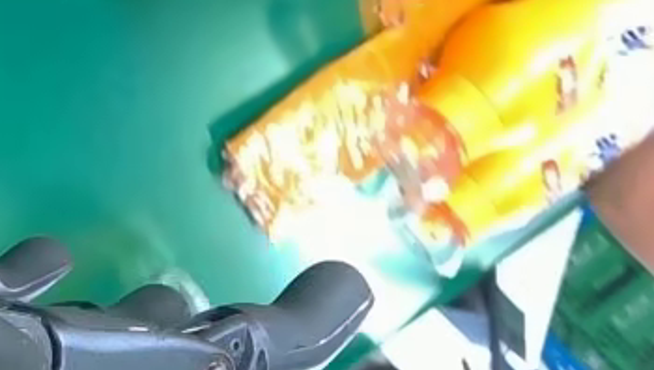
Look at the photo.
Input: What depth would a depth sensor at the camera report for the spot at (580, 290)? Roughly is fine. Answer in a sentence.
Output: From the lens, the spot at (580, 290) is about 267 centimetres away.
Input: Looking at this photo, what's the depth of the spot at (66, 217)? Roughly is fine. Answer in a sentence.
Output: As far as I can tell, the spot at (66, 217) is 40 centimetres from the camera.
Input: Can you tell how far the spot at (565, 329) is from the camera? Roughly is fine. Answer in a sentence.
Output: The spot at (565, 329) has a depth from the camera of 263 centimetres.
